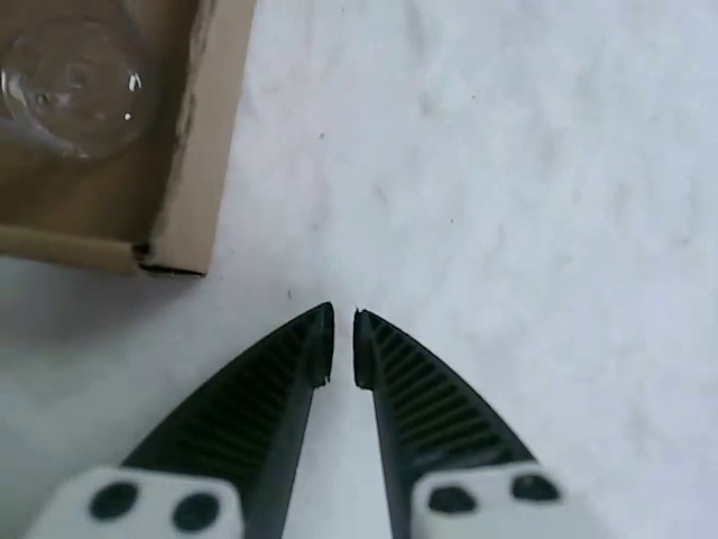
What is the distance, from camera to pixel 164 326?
13.5 cm

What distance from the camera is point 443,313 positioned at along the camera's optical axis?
0.141 metres

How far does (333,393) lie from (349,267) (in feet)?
0.114

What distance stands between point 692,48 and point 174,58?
0.507 feet

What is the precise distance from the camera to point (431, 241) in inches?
5.64

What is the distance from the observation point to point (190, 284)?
13.7cm

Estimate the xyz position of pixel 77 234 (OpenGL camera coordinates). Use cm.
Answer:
(-7.7, 0.9, -13.3)

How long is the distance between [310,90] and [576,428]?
120 millimetres

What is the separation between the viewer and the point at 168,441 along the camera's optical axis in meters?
0.092

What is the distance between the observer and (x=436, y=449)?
0.086 meters

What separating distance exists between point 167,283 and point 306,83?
67 millimetres

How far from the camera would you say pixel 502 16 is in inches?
5.92

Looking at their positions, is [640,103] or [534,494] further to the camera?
[640,103]

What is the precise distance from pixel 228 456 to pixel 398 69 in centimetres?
11.2

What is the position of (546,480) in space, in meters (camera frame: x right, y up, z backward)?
(0.027, -0.032, -0.077)

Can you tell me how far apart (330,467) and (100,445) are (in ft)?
0.197

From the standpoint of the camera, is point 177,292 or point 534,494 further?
point 177,292

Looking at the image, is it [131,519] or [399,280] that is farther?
[399,280]

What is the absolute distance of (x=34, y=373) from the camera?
13.3cm

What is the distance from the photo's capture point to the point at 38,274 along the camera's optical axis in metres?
0.134

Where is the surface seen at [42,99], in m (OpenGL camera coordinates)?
(-0.087, 0.045, -0.134)
